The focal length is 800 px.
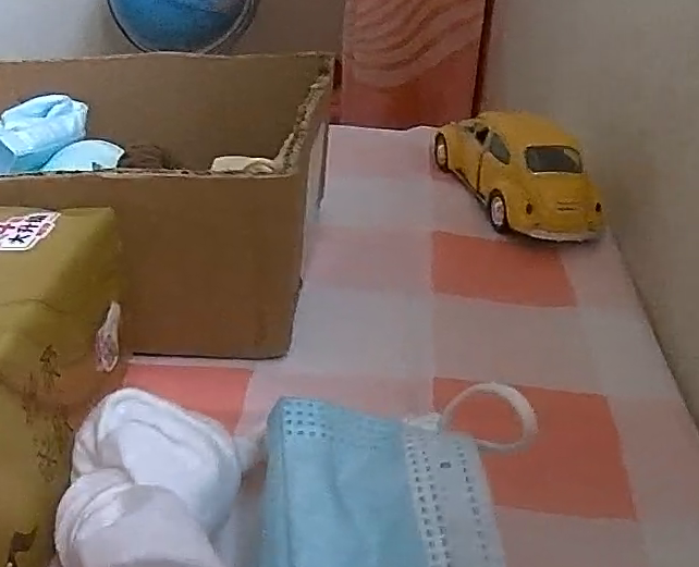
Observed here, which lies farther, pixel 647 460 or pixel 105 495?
pixel 647 460

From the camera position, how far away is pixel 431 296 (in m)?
0.299

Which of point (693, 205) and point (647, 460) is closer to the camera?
point (647, 460)

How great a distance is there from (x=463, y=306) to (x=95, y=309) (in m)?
0.136

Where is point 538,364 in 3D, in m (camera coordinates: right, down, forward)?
(0.062, 0.026, 0.262)

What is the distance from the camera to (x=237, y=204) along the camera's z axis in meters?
0.229

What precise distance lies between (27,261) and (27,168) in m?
0.116

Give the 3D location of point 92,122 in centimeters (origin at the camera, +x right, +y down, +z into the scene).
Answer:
(-11.6, -7.7, 35.3)

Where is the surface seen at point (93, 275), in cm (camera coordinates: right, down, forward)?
(-6.7, -0.4, 20.7)

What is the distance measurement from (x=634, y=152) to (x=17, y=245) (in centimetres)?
26.0

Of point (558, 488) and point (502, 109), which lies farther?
point (502, 109)

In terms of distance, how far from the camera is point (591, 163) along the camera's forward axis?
0.409 metres

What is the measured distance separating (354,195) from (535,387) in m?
0.161

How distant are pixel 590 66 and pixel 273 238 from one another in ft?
0.885

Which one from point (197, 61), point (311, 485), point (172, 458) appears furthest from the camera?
point (197, 61)

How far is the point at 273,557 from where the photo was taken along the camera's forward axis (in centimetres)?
13.3

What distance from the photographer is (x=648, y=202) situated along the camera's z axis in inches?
12.65

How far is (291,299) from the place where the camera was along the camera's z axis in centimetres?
25.0

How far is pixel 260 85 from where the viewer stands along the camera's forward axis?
343 mm

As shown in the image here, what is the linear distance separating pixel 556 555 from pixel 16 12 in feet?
4.278

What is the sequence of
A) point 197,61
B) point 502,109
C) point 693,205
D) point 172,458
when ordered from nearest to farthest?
point 172,458 < point 693,205 < point 197,61 < point 502,109

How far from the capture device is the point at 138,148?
35.2 centimetres

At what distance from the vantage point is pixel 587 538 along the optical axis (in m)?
0.193
